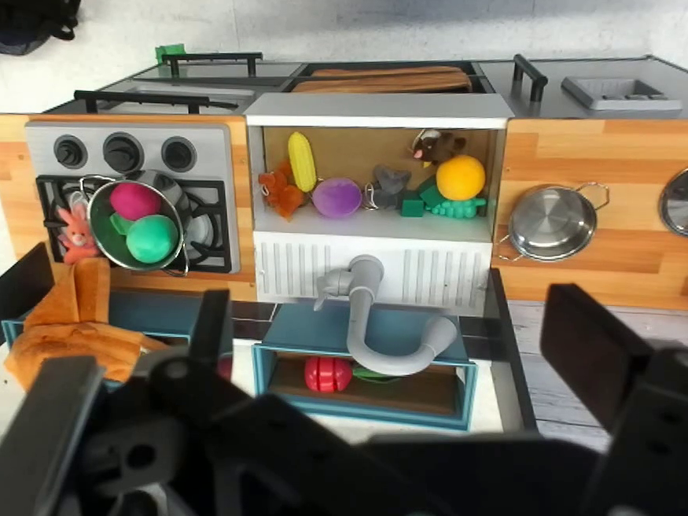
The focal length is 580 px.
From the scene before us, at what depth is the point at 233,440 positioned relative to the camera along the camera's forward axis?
87mm

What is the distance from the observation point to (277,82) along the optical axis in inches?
41.81

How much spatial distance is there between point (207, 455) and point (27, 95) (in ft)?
5.362

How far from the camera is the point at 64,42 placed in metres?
1.367

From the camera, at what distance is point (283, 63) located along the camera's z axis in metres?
1.318

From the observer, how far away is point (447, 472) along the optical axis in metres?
0.089

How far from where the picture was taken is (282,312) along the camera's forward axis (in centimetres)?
83.0

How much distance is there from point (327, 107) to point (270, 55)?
0.591 metres

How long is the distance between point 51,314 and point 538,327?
2.067ft

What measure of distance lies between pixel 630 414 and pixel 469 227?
732 mm

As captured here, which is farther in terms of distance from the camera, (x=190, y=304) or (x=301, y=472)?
(x=190, y=304)

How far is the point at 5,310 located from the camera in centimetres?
79.8

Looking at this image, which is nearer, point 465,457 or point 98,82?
point 465,457

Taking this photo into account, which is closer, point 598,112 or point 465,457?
point 465,457

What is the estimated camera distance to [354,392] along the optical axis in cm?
77.5

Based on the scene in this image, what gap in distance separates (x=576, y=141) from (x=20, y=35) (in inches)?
45.21

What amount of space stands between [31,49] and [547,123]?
1.175 metres

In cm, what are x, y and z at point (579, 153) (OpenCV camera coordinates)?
(27.7, -12.4, 70.5)

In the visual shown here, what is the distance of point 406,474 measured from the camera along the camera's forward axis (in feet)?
0.271

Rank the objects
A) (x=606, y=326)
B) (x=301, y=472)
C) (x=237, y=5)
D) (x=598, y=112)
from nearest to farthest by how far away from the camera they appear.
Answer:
(x=301, y=472) → (x=606, y=326) → (x=598, y=112) → (x=237, y=5)

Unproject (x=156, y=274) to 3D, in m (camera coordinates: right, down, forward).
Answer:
(-0.288, 0.025, 0.869)

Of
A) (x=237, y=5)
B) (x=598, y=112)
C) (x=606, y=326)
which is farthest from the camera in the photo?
(x=237, y=5)

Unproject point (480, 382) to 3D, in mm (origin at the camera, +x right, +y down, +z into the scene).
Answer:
(174, 161, 761)
